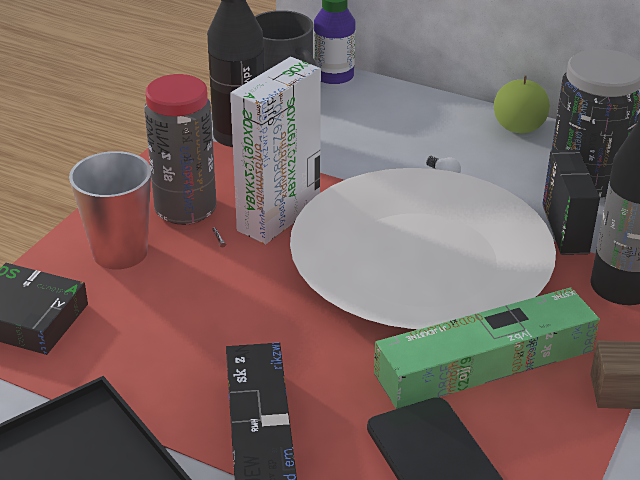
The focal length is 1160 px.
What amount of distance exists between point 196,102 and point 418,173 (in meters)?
0.257

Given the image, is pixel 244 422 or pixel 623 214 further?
pixel 623 214

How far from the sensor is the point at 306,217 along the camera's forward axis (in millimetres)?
1151

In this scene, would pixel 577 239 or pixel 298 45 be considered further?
pixel 298 45

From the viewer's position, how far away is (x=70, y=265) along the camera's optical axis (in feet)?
3.684

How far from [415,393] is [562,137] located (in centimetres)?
36.9

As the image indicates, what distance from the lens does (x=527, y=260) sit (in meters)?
1.110

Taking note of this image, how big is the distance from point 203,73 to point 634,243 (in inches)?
80.38

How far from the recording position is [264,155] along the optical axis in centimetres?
108.8

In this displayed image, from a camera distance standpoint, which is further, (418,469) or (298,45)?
(298,45)

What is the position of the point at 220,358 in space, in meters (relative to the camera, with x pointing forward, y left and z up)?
(1.020, 0.088, -0.104)

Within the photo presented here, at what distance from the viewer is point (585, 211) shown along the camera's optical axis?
3.635ft

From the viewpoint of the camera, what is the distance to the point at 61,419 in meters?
0.956

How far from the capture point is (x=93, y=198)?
105.6cm

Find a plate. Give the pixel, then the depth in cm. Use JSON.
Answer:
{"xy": [421, 246], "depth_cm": 114.3}

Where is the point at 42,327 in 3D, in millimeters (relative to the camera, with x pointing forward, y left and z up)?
(1009, 242, -76)

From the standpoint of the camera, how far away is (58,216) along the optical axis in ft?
8.057

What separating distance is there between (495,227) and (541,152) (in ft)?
0.558
